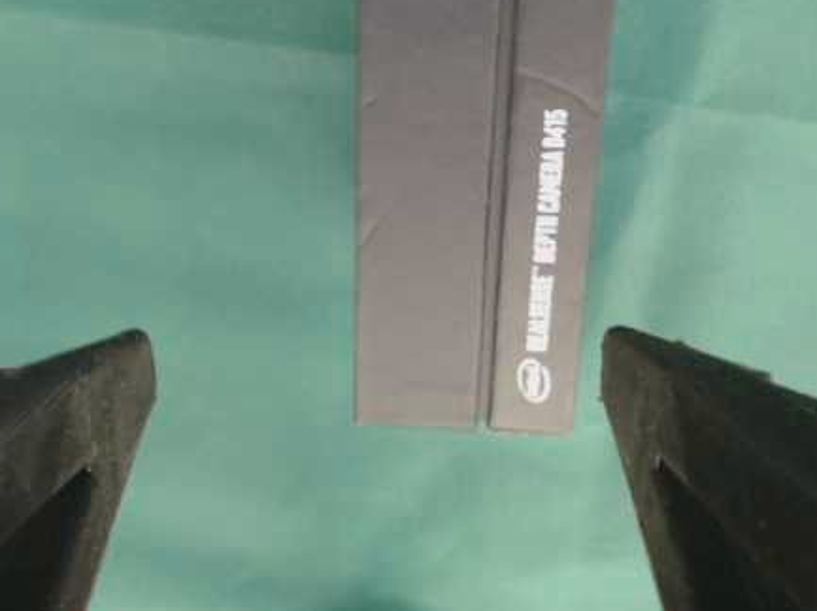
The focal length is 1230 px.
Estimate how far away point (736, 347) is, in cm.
37.8
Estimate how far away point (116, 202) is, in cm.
37.9
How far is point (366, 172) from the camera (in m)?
0.277
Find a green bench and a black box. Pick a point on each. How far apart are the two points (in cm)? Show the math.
Green bench: at (74, 100), depth ≈ 36.6 cm
Black box: at (487, 136), depth ≈ 27.0 cm
Offset across the image ≈ 11.8 cm
Depth offset = 36.6 − 27.0 = 9.6 cm
Distance = √(offset across the image² + depth offset²) = √(11.8² + 9.6²) = 15.2 cm
